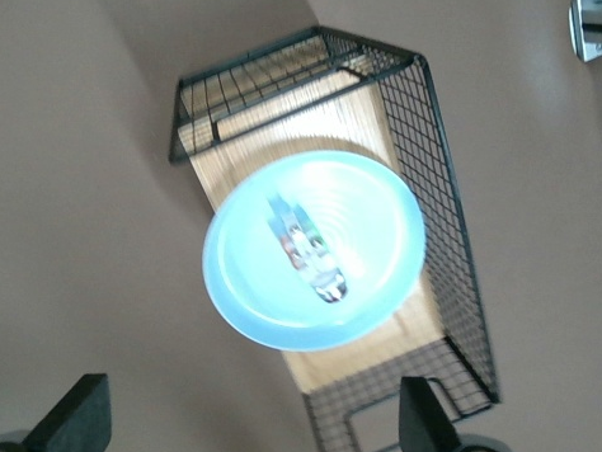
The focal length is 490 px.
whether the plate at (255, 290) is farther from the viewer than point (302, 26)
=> No.
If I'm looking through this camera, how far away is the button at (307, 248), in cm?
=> 37.6 centimetres.
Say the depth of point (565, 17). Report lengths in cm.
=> 54.2 centimetres.
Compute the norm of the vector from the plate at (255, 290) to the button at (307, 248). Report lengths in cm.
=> 7.6 centimetres.
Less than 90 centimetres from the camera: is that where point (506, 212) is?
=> Yes.
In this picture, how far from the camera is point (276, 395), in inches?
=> 27.4 inches.
